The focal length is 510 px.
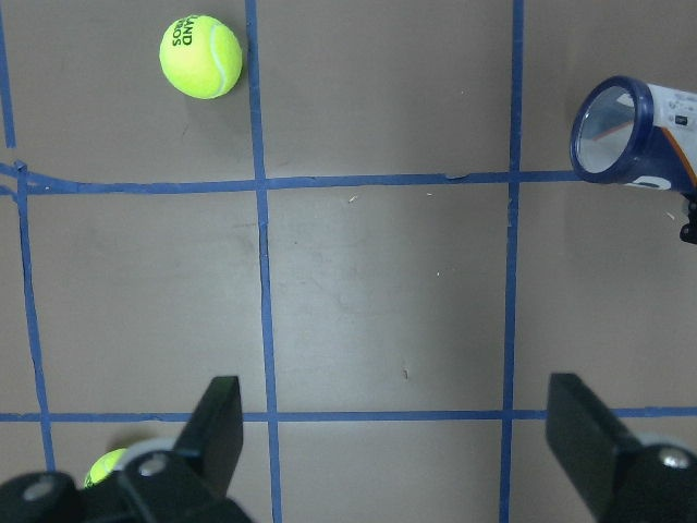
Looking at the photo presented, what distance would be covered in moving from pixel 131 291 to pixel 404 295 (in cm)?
27.1

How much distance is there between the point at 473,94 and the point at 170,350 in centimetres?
38.5

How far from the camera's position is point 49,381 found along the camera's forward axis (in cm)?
52.3

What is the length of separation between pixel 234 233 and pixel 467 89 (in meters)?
0.257

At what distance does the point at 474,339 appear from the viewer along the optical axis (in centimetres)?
50.5

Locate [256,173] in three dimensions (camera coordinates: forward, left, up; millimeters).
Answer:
(483, 96, 82)

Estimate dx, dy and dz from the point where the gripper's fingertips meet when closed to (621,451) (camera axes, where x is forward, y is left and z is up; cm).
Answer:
(-5.3, -4.4, -0.2)

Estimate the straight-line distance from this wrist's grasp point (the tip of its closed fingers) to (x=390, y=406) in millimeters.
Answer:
377

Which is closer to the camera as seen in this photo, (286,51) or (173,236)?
(286,51)

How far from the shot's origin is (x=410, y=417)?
52.1 cm

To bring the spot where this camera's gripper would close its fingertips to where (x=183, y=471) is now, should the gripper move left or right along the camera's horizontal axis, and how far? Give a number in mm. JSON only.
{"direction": "left", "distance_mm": 45}

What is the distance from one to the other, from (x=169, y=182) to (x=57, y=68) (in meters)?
0.145

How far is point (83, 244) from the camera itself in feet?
1.637

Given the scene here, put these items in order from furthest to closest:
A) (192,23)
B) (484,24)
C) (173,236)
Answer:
(173,236)
(484,24)
(192,23)

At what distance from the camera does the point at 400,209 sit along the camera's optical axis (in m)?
0.486

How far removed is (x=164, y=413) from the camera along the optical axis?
526mm

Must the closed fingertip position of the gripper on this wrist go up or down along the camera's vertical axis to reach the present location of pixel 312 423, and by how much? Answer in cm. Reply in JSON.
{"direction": "down", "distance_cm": 13.0}

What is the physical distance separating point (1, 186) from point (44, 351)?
0.168 meters

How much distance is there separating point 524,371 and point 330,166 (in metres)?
0.279

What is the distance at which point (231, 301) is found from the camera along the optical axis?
505mm

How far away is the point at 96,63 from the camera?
47.0cm

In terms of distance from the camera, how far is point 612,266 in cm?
49.0

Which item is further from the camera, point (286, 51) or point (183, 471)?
point (286, 51)

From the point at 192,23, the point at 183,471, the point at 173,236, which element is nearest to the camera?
the point at 183,471

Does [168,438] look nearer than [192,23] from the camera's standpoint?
No

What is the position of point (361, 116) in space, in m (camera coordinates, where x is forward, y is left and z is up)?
(0.472, -0.003, 0.133)

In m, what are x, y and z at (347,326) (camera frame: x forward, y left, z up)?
(0.506, 0.009, -0.066)
